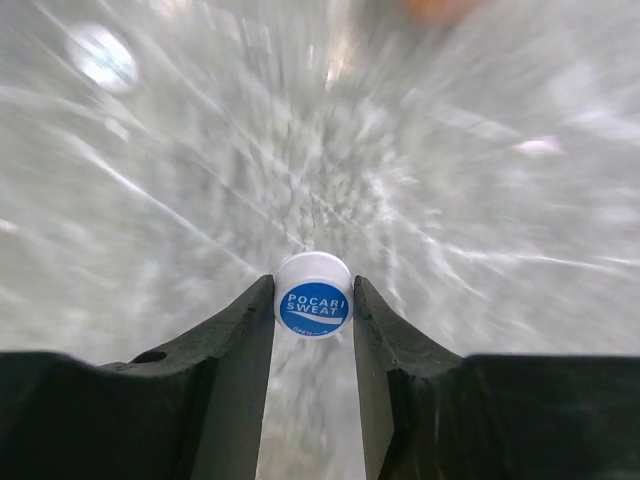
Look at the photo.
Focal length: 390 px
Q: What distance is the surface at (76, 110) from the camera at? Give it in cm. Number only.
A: 24.9
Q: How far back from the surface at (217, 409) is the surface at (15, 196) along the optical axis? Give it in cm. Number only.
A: 18.8
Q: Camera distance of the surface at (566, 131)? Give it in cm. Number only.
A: 29.0
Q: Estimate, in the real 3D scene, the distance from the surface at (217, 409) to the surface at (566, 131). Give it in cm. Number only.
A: 31.4
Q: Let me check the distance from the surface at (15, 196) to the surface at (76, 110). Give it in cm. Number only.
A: 7.4
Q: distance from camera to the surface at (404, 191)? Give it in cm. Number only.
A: 29.1
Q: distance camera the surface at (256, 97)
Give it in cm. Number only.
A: 25.9
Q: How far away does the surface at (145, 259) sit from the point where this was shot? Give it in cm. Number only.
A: 28.7
